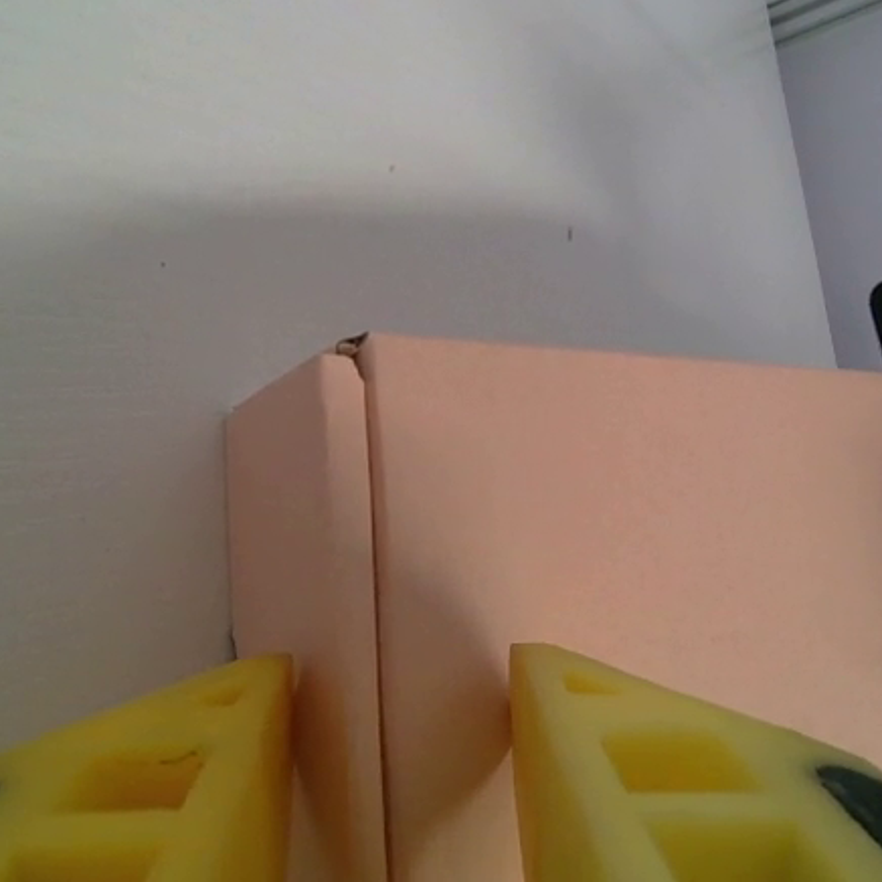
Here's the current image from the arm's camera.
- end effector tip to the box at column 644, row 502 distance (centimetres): 4.8
